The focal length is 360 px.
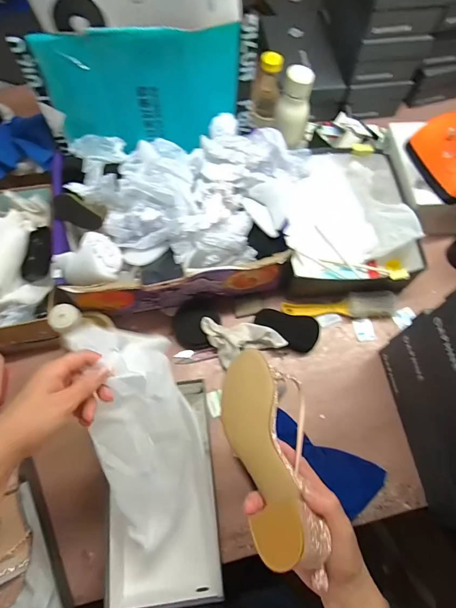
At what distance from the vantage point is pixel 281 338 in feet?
2.16

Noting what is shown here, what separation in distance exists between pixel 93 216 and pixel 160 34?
0.31 m

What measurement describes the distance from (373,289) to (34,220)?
665mm

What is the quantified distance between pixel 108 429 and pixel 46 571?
0.896ft

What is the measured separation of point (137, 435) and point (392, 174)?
0.71 m

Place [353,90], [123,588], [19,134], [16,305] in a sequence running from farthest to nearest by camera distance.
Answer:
1. [353,90]
2. [19,134]
3. [16,305]
4. [123,588]

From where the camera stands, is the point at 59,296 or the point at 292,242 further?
the point at 292,242

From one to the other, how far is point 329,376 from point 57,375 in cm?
47.4

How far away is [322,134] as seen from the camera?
0.85m

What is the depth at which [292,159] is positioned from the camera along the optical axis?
2.107ft

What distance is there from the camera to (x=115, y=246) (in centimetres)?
64.6

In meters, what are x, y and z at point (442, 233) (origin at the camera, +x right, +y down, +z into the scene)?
(0.470, -0.153, 0.784)

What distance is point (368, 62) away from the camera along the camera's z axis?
815 millimetres

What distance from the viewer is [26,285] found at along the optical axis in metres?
0.63

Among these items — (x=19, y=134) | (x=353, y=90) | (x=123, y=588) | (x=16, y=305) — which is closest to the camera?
(x=123, y=588)

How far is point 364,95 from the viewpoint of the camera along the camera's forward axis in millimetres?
874

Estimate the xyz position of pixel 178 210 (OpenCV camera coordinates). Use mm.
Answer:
(-83, -155, 605)

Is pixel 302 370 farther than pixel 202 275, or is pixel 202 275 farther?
pixel 302 370

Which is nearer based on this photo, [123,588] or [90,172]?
[123,588]

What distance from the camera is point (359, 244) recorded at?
75.6 cm

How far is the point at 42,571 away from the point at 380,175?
0.95 m

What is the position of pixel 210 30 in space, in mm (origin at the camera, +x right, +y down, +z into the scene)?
(-25, -407, 548)

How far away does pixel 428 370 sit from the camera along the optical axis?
52.7 cm
